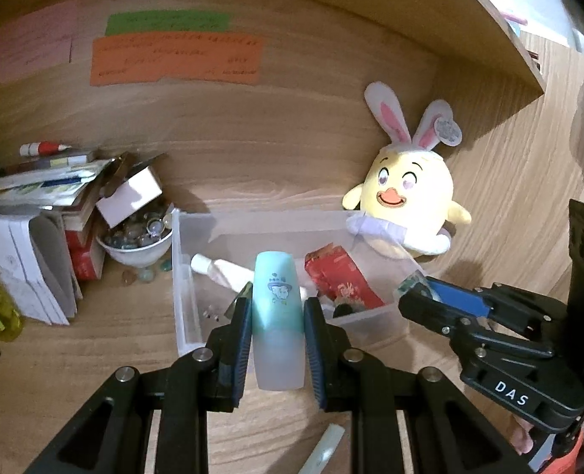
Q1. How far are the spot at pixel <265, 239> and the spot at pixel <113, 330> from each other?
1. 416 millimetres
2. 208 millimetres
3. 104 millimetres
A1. 2

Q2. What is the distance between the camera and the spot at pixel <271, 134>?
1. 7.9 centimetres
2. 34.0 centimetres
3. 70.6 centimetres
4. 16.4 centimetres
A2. 2

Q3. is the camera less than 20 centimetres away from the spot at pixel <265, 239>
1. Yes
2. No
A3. 2

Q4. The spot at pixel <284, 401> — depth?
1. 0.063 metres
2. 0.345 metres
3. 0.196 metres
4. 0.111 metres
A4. 3

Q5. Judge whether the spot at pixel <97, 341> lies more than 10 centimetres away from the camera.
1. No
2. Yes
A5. 2

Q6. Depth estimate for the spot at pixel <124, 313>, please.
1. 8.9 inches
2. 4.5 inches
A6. 1

